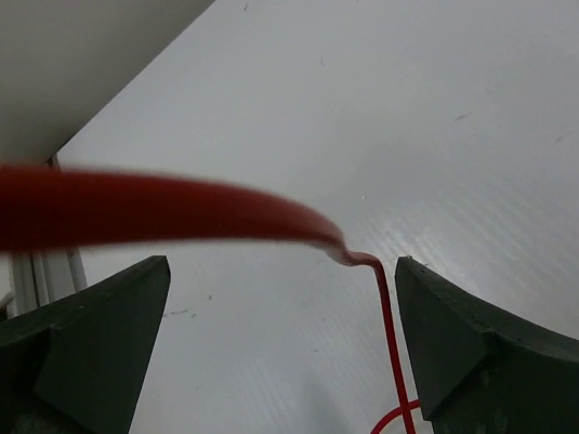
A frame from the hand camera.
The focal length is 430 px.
Guess how far pixel 316,418 is from the lens. Use millimetres.
Looks like 203 millimetres.
whats closer to the camera pixel 423,326 or pixel 22,391
Pixel 22,391, I think.
Distance from camera: which is greater, pixel 8,338 or pixel 337,371?
pixel 337,371
Need depth of pixel 289,26 from the camera. Use millimetres.
The depth is 342 millimetres.
Pixel 423,326 is how far from pixel 434,392? Use millimetres.
Just about 17 millimetres.
